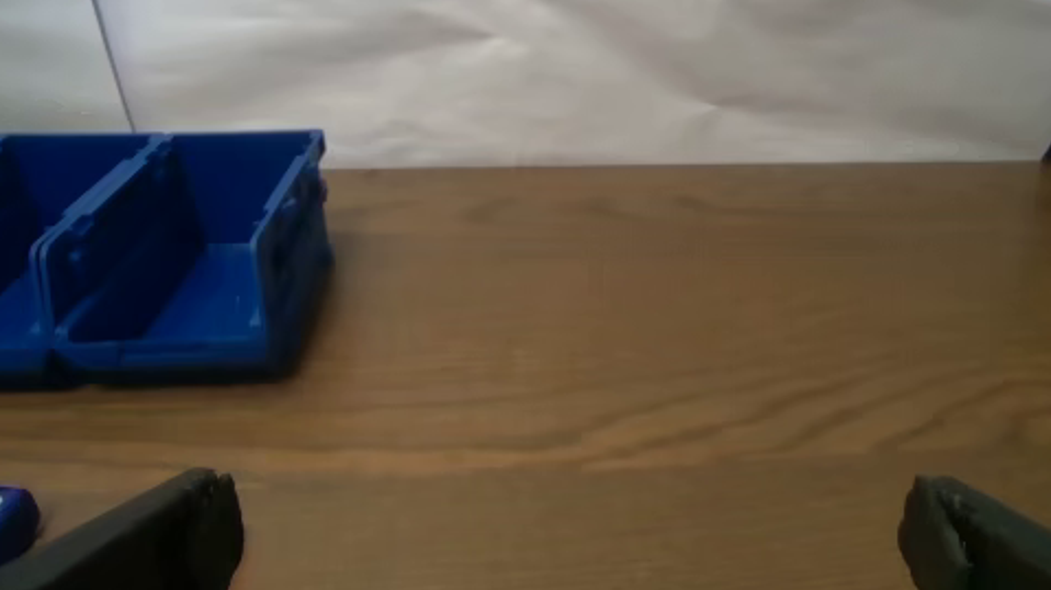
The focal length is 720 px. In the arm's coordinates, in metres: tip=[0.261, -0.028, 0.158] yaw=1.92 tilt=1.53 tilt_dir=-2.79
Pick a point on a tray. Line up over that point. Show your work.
Tray: pixel (189, 275)
Going straight down, the gripper lands: below the picture
Offset right in the picture ≈ -0.251 m
Offset up in the picture ≈ 0.313 m
Picture right, in the arm's axes = (cos(yaw), sin(yaw)) = (cos(1.92), sin(1.92)) = (-0.342, 0.940)
Picture up, in the arm's axes = (-sin(yaw), cos(yaw)) = (-0.940, -0.342)
Move = offset right * picture right + offset up * picture up = -0.251 * (-0.342, 0.940) + 0.313 * (-0.940, -0.342) = (-0.208, -0.343) m
New position = tip + move = (0.261, -0.028) + (-0.208, -0.343) = (0.053, -0.371) m
Length of the move = sqrt((-0.208)^2 + (-0.343)^2) = 0.401 m
Already lined up (within 0.02 m)? 0.401 >= 0.02, so no
